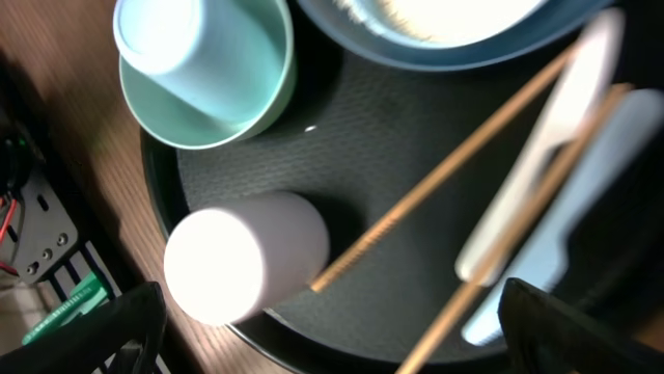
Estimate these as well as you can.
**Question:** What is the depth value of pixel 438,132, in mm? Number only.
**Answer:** 217

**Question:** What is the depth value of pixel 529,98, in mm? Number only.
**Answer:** 202

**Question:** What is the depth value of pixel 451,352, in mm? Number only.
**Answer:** 208

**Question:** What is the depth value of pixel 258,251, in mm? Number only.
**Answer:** 153

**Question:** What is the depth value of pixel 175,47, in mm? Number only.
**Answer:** 168

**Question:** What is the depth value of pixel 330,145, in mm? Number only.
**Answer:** 235

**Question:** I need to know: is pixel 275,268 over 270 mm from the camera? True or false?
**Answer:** False.

